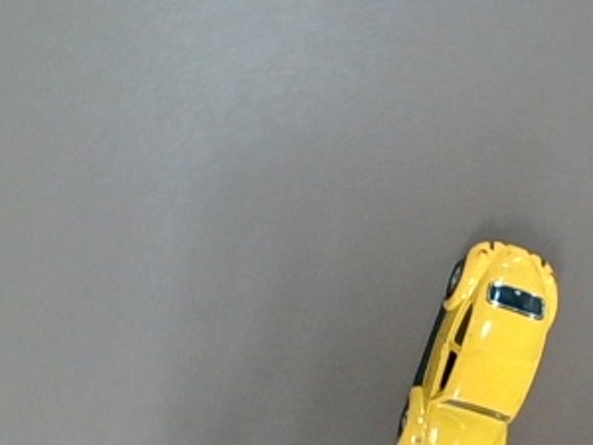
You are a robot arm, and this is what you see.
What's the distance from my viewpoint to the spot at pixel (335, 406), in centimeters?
34.8 centimeters
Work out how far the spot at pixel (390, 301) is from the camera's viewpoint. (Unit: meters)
0.344 meters
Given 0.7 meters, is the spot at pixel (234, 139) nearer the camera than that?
yes
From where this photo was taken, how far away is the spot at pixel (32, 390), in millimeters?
347 millimeters
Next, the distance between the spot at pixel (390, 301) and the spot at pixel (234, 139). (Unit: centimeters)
9.9 centimeters
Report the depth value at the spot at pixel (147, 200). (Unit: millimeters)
339 millimeters
